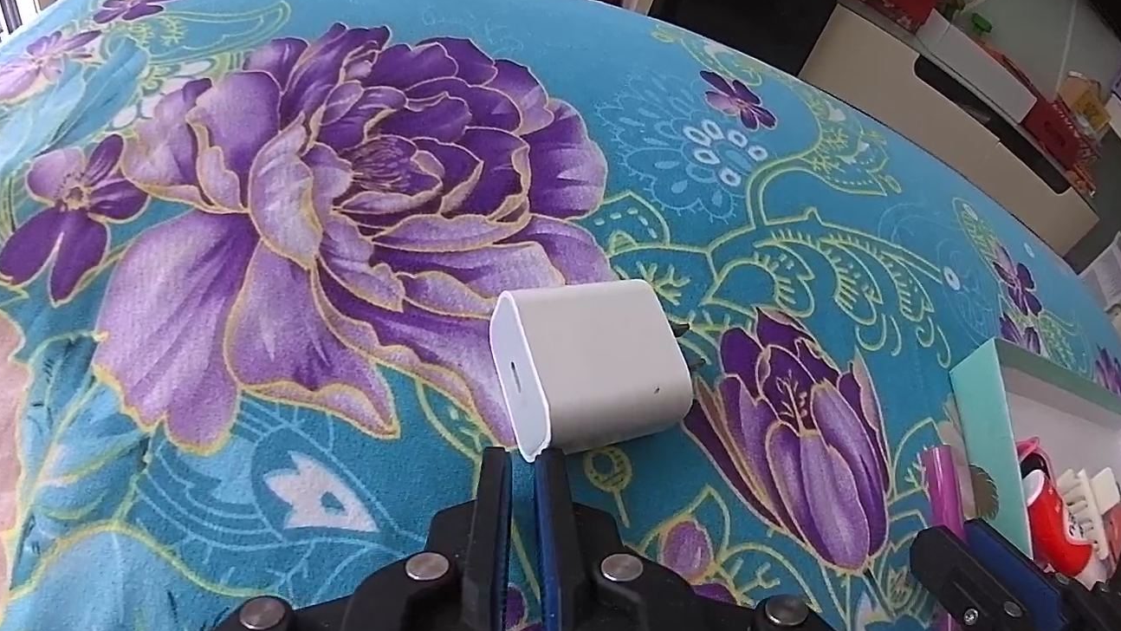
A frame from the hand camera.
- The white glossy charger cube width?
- 0.048 meters wide.
